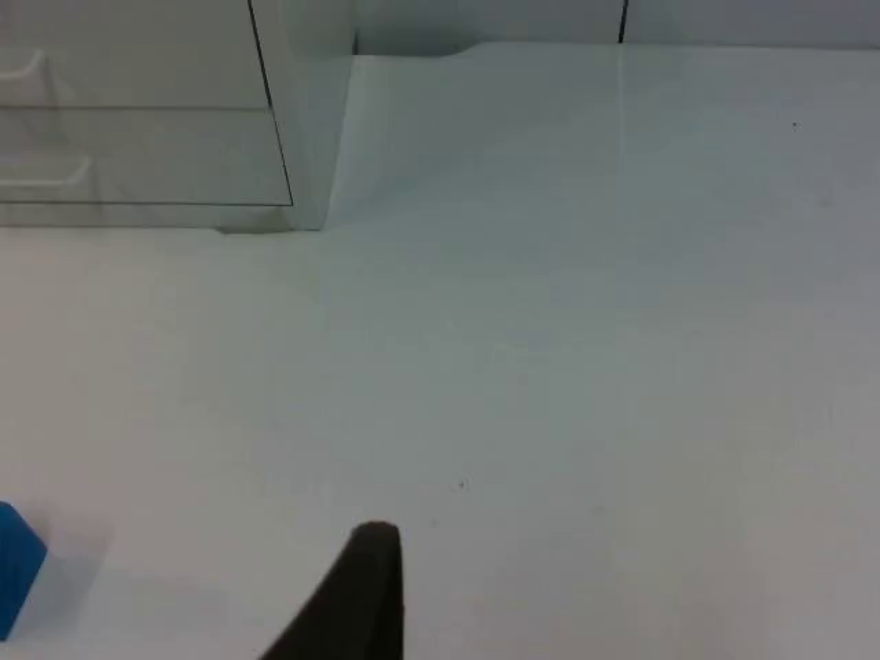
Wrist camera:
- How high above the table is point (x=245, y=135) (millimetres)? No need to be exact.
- Around 78 millimetres.
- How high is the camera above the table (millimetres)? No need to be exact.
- Around 398 millimetres.
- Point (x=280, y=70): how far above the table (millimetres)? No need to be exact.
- Around 122 millimetres.
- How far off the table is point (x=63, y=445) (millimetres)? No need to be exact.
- Around 0 millimetres.
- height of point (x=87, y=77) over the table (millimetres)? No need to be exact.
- Around 118 millimetres.
